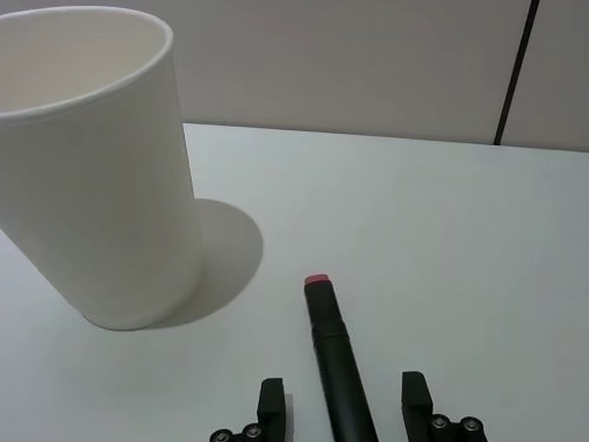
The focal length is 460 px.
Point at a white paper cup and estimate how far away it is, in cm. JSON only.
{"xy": [81, 165], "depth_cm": 14.0}
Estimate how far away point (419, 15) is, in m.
0.266
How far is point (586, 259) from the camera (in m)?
0.238
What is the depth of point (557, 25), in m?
0.256
